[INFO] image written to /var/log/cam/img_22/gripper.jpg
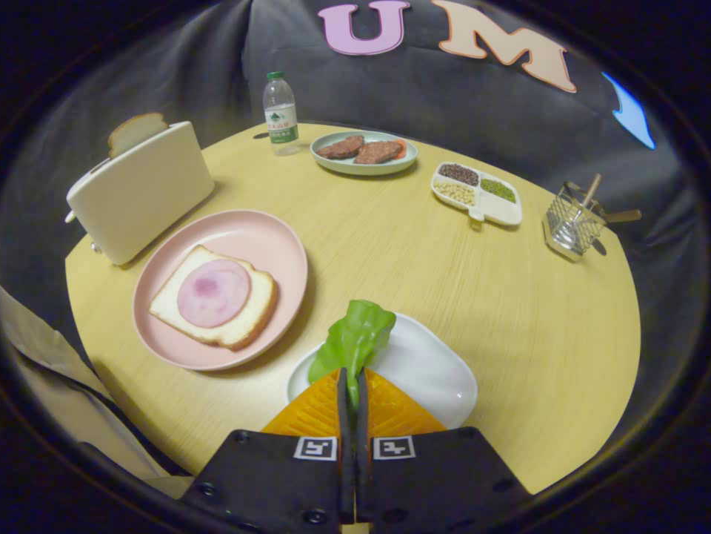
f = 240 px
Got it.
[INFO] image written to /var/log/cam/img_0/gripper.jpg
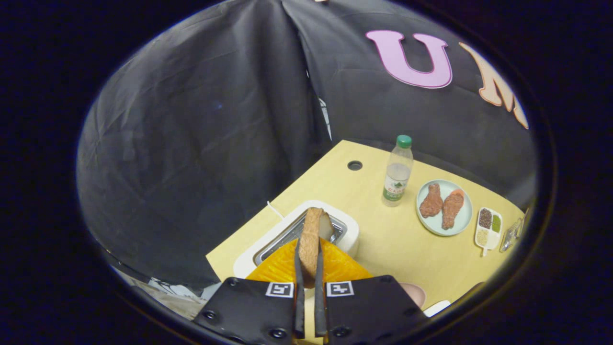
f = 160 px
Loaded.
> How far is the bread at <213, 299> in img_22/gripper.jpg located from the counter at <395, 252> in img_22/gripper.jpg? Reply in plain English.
Straight line: 20.5 centimetres.
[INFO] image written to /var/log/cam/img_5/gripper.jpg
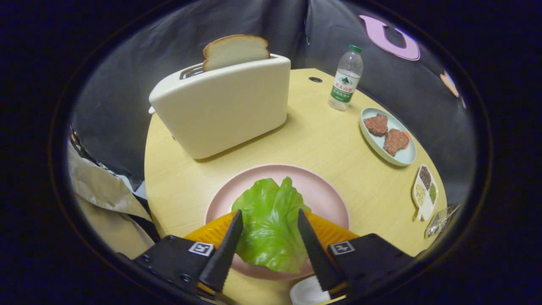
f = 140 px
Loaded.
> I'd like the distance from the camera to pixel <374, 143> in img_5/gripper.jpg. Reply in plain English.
About 23.9 centimetres.
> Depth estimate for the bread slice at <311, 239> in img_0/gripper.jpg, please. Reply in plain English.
Roughly 11.9 centimetres.
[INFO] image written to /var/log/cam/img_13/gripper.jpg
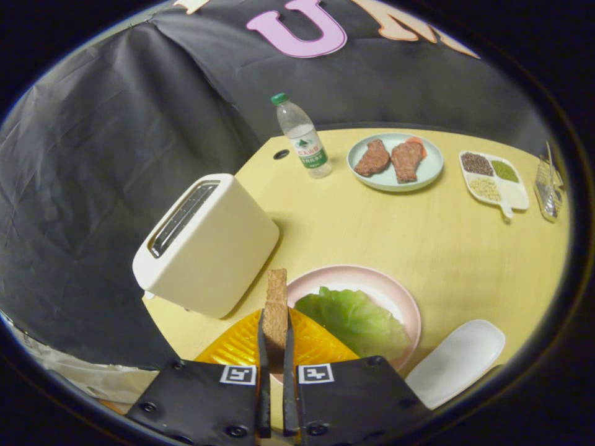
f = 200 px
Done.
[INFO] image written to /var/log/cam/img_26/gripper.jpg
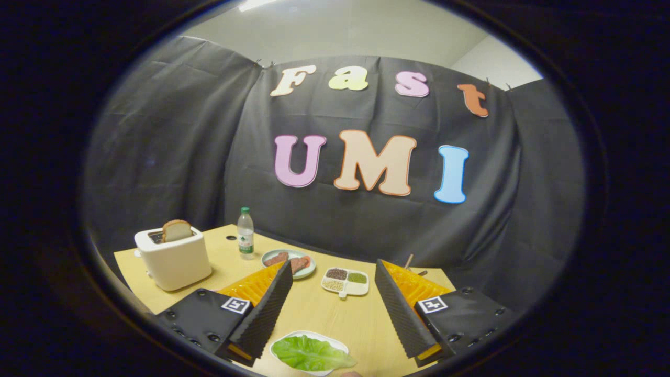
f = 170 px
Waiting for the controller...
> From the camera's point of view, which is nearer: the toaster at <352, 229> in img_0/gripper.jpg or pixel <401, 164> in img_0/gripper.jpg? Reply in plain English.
Looks like the toaster at <352, 229> in img_0/gripper.jpg.
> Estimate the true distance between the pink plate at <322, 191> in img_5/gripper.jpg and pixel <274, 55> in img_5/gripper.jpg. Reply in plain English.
That's roughly 25.1 centimetres.
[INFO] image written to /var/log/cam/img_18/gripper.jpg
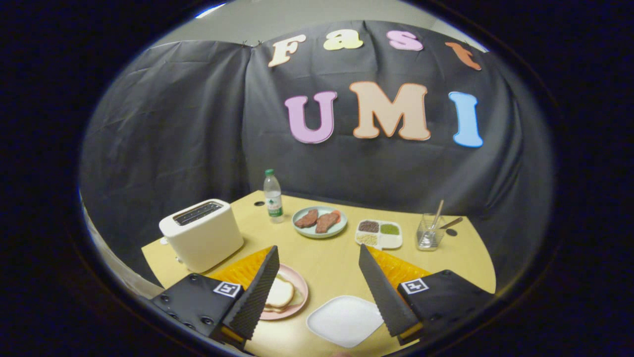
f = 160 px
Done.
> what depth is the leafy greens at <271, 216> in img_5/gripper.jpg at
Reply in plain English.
Maybe 12.6 centimetres.
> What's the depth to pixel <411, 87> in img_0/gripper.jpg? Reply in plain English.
Estimated at 37.7 centimetres.
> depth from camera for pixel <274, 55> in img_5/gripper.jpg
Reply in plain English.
It's about 15.9 centimetres away.
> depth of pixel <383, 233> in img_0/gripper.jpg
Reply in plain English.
It's about 34.3 centimetres away.
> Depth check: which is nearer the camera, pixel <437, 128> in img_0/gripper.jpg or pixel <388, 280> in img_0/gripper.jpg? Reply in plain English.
Pretty sure it's pixel <388, 280> in img_0/gripper.jpg.
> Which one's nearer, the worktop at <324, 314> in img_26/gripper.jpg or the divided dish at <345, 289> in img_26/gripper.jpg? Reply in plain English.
The closer one is the worktop.
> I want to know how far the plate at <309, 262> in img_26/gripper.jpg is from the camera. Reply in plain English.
Roughly 62.0 centimetres.
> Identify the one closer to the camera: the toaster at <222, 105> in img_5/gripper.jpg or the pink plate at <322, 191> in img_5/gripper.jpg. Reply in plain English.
The toaster.
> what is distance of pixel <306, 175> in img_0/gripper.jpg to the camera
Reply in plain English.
The camera is 58.9 centimetres from pixel <306, 175> in img_0/gripper.jpg.
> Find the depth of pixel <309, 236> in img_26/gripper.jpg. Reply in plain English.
The camera is 86.2 centimetres from pixel <309, 236> in img_26/gripper.jpg.
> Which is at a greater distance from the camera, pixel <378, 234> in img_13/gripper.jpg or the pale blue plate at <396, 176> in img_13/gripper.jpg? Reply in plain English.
The pale blue plate at <396, 176> in img_13/gripper.jpg is further.
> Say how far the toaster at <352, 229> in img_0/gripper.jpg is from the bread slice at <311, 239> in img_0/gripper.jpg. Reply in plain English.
About 11.3 centimetres.
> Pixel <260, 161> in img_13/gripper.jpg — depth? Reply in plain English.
Close to 65.3 centimetres.
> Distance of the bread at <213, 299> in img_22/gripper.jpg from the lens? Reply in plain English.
Roughly 20.1 centimetres.
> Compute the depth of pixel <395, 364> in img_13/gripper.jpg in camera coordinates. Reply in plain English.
I'd say 15.1 centimetres.
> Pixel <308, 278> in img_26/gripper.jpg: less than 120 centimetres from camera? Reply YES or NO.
YES
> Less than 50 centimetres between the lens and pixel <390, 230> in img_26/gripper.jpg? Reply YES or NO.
NO
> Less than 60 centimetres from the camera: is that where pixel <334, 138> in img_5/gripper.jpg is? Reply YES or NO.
YES
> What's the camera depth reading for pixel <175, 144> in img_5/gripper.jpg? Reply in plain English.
26.7 centimetres or so.
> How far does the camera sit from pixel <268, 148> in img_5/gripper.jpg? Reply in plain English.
Its depth is about 26.5 centimetres.
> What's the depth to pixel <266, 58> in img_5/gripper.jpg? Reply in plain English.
Roughly 14.8 centimetres.
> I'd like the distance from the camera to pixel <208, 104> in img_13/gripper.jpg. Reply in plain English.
I'd estimate 66.1 centimetres.
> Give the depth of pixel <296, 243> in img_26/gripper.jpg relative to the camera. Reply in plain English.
Its depth is about 87.8 centimetres.
